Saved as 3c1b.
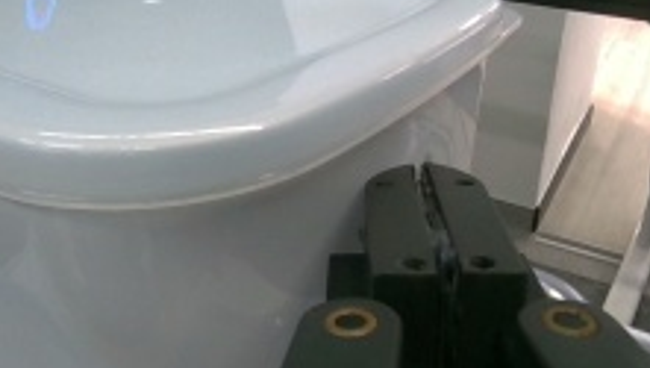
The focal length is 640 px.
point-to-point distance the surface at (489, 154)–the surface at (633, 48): 162 cm
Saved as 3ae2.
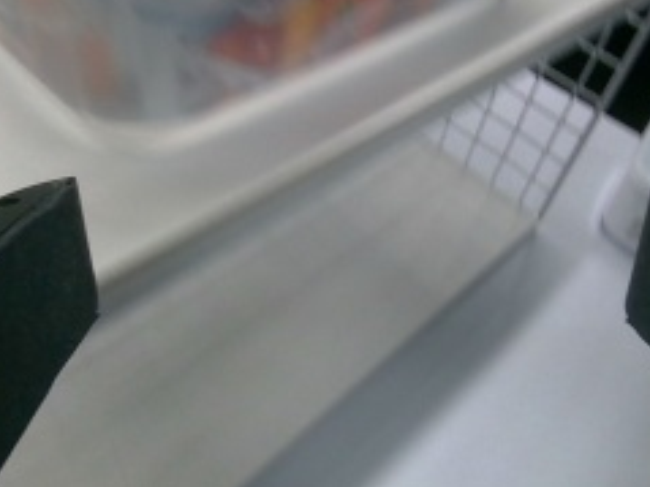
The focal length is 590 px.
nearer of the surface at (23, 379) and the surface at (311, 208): the surface at (23, 379)
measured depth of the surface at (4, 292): 7 cm
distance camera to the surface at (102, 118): 14 cm
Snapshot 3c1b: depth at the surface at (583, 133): 213 cm
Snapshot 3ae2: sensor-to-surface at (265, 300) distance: 35 cm
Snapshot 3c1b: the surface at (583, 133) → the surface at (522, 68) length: 76 cm
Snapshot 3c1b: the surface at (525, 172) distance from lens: 163 cm
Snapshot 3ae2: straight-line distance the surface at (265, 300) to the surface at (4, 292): 28 cm
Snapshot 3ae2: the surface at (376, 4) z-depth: 17 cm
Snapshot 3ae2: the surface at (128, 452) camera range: 28 cm
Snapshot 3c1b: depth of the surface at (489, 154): 165 cm
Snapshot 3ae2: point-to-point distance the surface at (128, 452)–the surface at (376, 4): 23 cm
